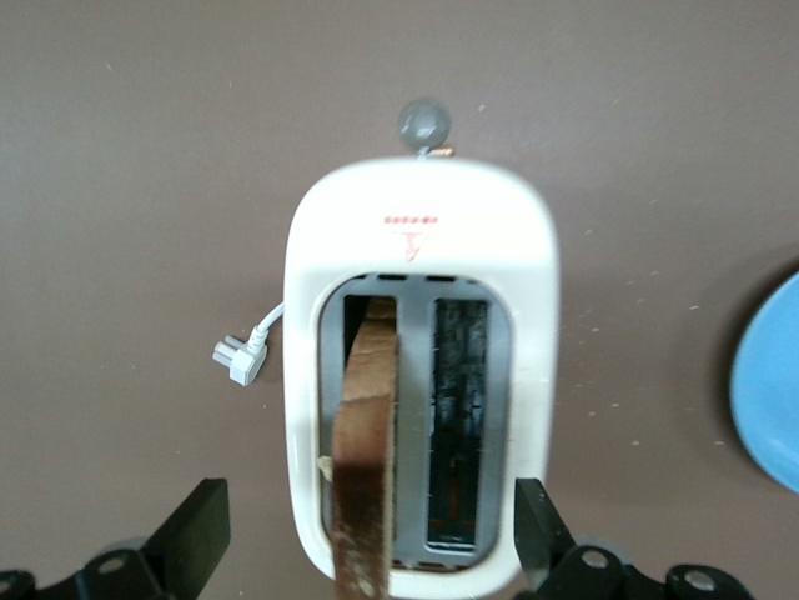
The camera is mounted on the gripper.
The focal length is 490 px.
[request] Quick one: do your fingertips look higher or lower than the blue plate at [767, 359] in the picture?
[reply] In the picture, the fingertips appear lower than the blue plate at [767, 359].
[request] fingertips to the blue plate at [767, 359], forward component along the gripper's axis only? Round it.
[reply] About 19 cm along the axis.
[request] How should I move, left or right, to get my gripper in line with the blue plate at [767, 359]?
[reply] Right, that's it.
